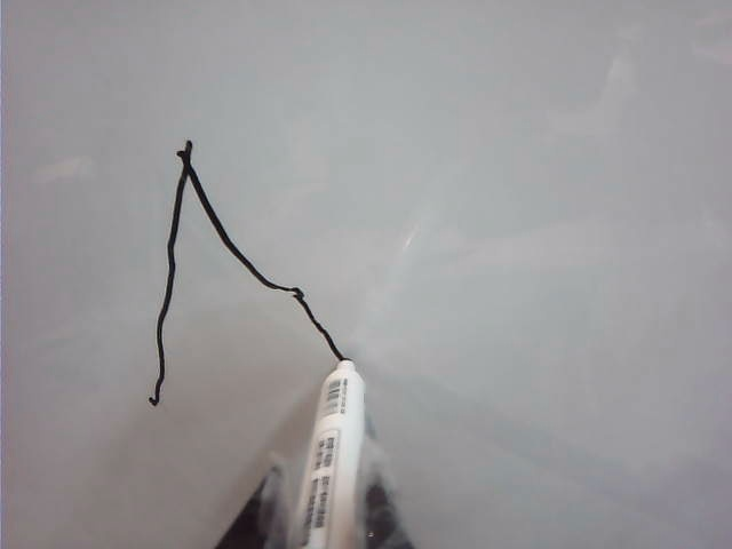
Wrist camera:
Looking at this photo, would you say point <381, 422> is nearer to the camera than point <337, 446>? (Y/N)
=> N
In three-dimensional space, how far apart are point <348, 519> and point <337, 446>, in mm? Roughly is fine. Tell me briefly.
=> 20 mm or so.
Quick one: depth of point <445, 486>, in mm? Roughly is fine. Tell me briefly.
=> Approximately 214 mm.
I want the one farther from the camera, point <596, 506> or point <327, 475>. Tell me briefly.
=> Looks like point <596, 506>.
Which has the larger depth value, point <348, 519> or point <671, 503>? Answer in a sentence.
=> Point <671, 503> is the farther one.
